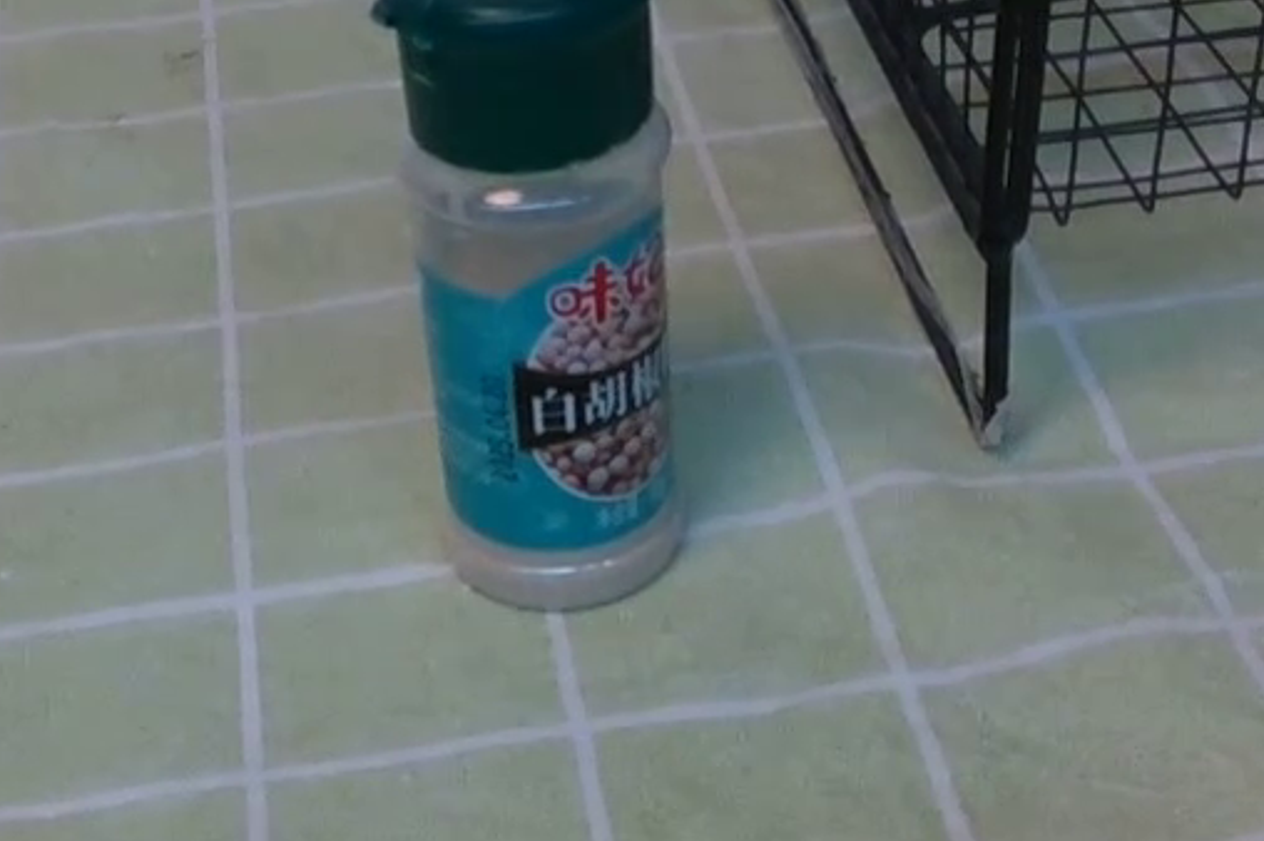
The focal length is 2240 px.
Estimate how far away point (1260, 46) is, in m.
0.427
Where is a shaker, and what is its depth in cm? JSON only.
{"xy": [553, 255], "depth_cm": 30.3}
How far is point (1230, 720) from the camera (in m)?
0.316
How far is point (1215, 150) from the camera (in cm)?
41.9
